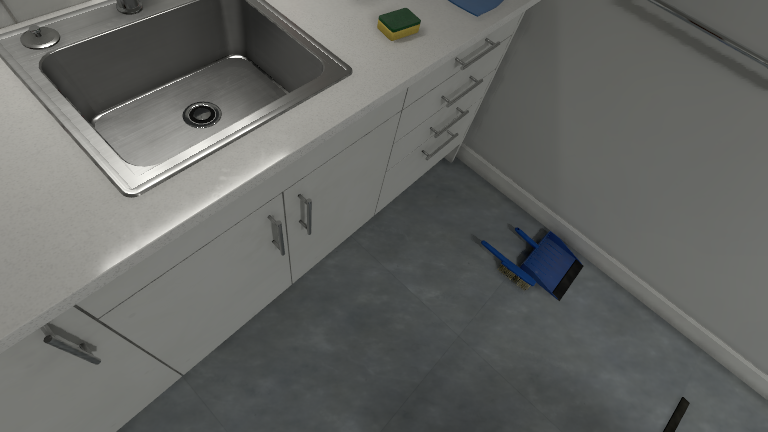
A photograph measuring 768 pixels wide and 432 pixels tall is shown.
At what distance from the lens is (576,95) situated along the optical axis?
1.457 metres

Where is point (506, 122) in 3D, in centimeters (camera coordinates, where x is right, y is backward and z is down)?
(53.4, -173.7, -40.7)

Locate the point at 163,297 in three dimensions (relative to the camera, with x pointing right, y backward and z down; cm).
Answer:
(-46.5, -84.1, 17.2)

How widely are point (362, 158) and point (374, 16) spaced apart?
37.2 cm

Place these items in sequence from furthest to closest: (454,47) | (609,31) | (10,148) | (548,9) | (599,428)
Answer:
(599,428), (548,9), (609,31), (454,47), (10,148)

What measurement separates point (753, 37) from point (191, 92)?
147.4cm

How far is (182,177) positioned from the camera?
703 mm

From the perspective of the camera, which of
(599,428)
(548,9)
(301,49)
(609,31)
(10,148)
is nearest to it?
(10,148)

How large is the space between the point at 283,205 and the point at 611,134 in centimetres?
120.5

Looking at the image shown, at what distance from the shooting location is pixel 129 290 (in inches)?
29.07

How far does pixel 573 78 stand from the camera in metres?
1.428

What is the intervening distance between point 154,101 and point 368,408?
45.57 inches

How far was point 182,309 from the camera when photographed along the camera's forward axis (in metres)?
0.938

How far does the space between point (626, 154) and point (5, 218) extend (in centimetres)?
171.1

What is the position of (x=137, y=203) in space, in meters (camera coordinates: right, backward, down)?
(-0.411, -0.664, -0.021)

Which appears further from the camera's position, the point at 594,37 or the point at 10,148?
the point at 594,37

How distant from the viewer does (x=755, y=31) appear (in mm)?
1036

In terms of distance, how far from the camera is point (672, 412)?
1.551 m

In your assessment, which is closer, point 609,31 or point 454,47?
point 454,47

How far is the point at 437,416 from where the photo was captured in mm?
1411

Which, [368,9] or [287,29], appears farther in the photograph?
[368,9]

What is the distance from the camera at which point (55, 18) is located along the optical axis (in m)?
0.848

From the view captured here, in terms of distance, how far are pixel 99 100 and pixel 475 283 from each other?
1422mm
